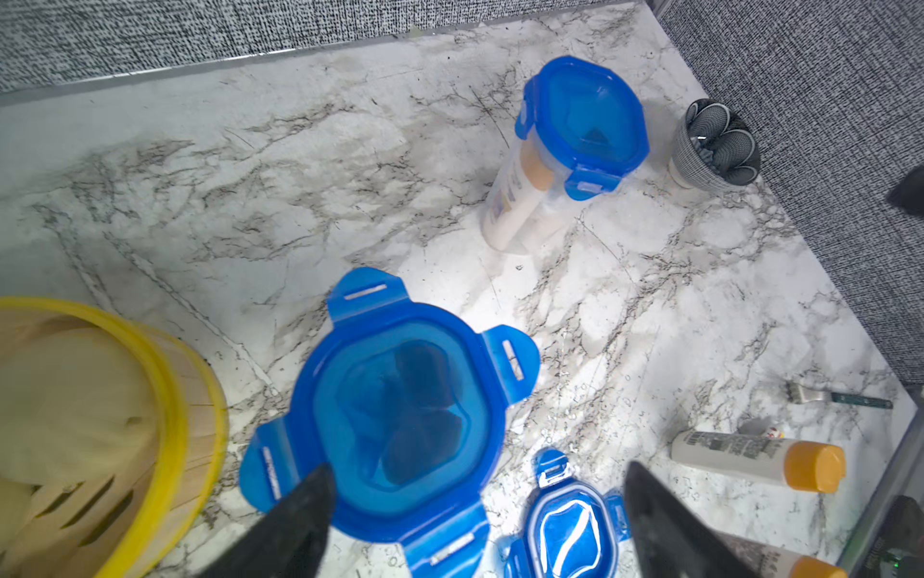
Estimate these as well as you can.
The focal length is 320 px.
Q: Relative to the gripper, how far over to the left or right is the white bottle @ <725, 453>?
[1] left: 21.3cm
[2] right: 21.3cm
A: 2
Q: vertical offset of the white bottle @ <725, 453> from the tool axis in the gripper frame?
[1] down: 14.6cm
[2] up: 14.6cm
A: 1
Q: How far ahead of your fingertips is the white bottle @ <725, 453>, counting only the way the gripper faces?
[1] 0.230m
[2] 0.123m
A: 2
